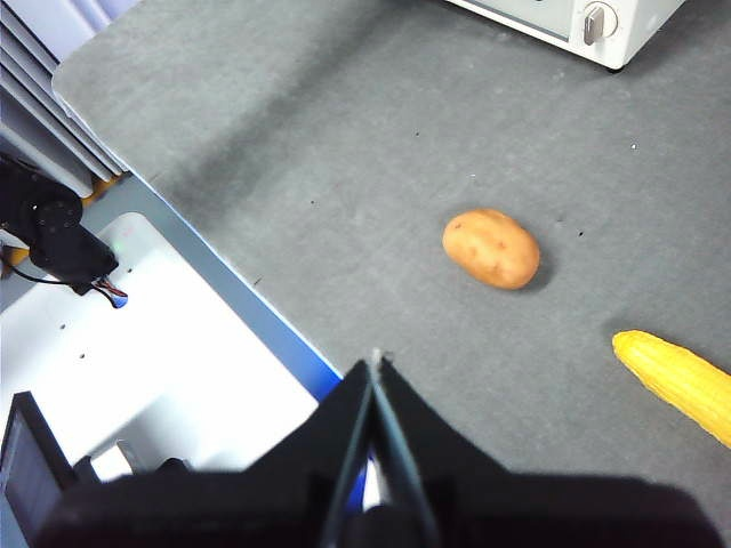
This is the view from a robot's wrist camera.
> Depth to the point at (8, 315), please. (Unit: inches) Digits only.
23.0
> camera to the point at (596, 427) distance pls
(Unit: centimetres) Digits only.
41.6
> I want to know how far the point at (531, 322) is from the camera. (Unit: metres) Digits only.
0.466
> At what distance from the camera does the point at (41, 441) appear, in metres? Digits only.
0.381
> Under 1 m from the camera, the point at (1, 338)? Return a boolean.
true
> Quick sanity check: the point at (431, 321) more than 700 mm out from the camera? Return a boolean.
false
